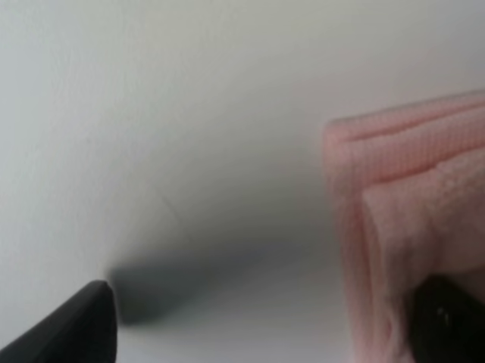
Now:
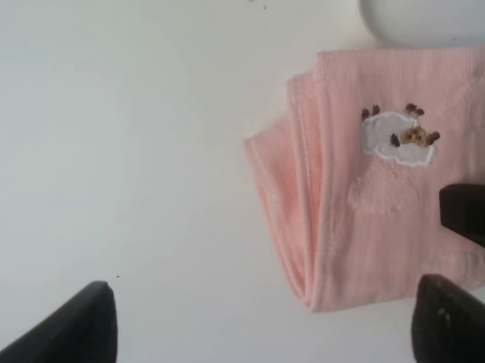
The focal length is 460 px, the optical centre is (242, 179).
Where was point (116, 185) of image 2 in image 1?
out of view
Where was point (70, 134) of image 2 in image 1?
out of view
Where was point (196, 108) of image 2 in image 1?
[44, 144]
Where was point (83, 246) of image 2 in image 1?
out of view
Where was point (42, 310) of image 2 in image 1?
out of view
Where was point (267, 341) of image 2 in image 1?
out of view
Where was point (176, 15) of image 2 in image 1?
out of view
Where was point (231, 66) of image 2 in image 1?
[130, 35]
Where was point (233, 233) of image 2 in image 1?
out of view
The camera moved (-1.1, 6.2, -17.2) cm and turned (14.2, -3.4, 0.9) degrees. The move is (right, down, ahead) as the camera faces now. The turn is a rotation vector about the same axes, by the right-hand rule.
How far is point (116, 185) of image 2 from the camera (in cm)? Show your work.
In image 1: out of view, so can't triangulate
Estimated depth ~ 29.0 cm
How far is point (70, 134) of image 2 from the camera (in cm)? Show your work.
In image 1: out of view, so can't triangulate
Estimated depth ~ 28.7 cm
